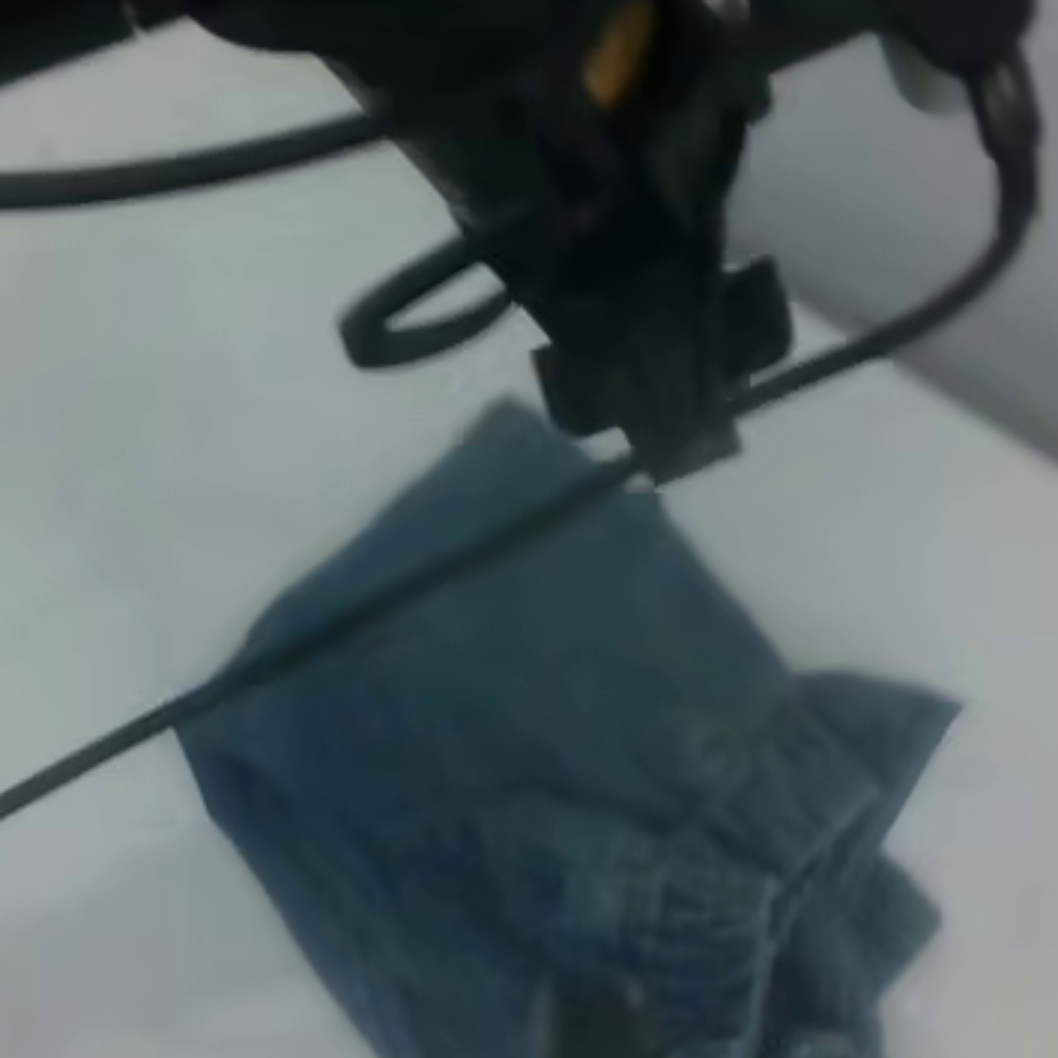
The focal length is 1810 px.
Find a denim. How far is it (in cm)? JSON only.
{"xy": [563, 769], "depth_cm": 61.9}
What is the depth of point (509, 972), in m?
0.625
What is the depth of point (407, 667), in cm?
65.5
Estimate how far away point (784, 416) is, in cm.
77.5
